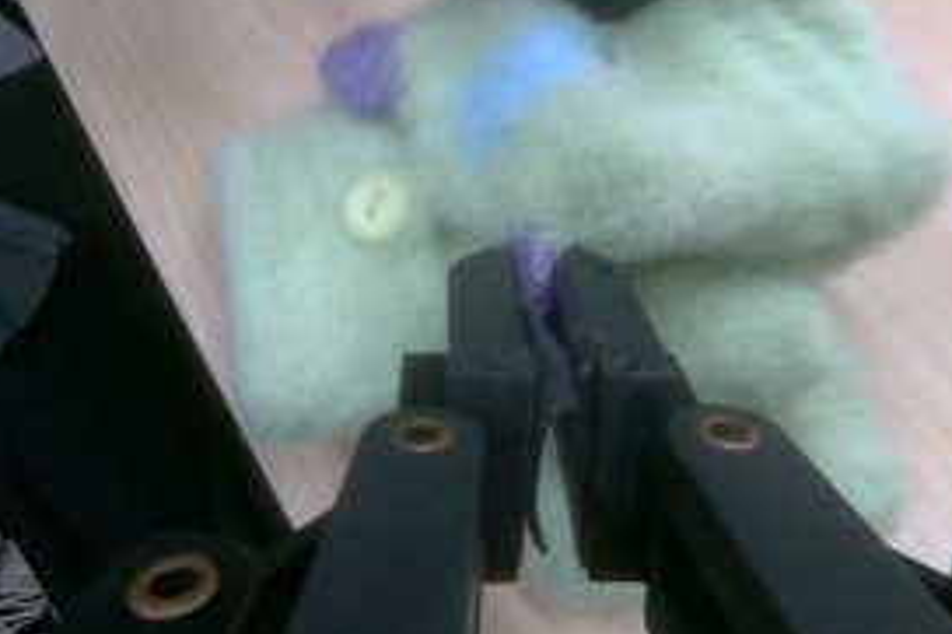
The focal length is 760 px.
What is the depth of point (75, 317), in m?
0.241
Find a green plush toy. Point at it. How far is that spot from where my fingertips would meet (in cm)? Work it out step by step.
Where the fingertips would meet: at (516, 318), depth ~ 11.2 cm
Green plush toy: at (701, 138), depth ~ 10.6 cm
Ahead = object depth - fingertip depth = 10.6 - 11.2 = -0.6 cm
Right of the fingertips ~ 2.6 cm
Down from the fingertips ~ -2.6 cm
Total distance = sqrt(ahead**2 + right**2 + down**2) = sqrt((-0.6)**2 + 2.6**2 + (-2.6)**2) = 3.7 cm
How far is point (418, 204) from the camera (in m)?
0.127
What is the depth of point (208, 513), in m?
0.218
